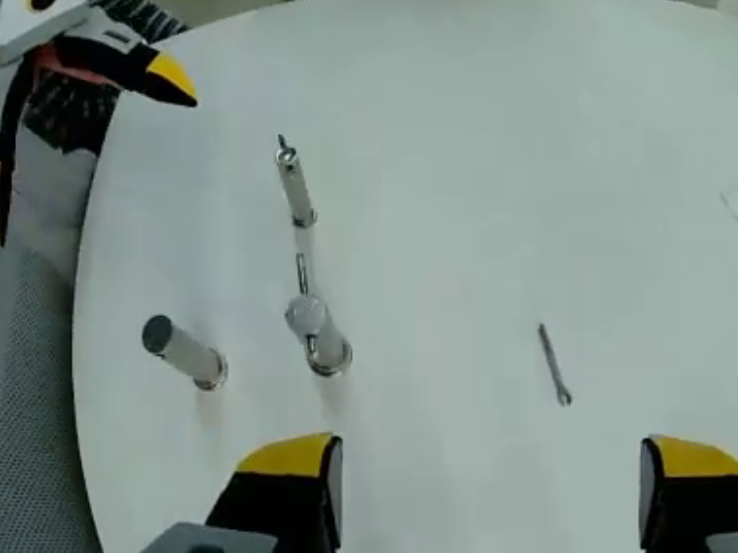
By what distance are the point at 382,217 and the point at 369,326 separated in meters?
0.077

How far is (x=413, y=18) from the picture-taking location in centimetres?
40.3

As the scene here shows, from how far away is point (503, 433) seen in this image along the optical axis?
0.660 ft

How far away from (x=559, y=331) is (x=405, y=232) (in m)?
0.116

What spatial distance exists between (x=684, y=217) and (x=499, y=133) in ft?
0.556

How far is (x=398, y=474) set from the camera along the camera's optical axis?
197mm

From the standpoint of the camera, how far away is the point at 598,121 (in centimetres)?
31.0

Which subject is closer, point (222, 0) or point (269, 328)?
point (269, 328)

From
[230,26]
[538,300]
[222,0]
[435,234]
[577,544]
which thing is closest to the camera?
[577,544]

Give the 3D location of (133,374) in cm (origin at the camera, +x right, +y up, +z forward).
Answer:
(-15.7, -6.3, 23.2)

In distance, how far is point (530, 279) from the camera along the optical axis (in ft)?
0.796

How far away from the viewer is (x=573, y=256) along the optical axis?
248 millimetres

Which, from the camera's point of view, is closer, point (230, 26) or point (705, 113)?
point (705, 113)

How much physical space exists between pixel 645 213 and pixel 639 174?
43 millimetres

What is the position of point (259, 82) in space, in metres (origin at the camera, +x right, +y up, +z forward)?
(-0.113, 0.179, 0.356)

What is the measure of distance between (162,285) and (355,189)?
15.2 cm

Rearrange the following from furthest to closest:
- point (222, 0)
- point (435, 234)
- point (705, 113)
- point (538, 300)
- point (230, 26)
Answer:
point (222, 0) → point (230, 26) → point (705, 113) → point (435, 234) → point (538, 300)

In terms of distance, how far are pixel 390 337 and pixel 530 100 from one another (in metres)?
0.249

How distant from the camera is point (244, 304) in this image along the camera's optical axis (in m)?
0.249

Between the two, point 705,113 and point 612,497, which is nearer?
point 612,497

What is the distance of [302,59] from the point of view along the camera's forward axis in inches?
14.55

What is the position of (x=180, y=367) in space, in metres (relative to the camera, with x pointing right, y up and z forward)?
(-0.104, -0.048, 0.203)

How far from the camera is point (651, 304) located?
0.739 ft
